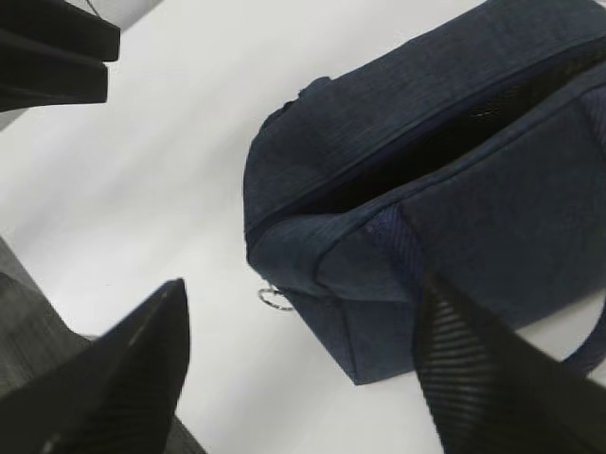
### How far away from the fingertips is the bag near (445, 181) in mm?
105 millimeters

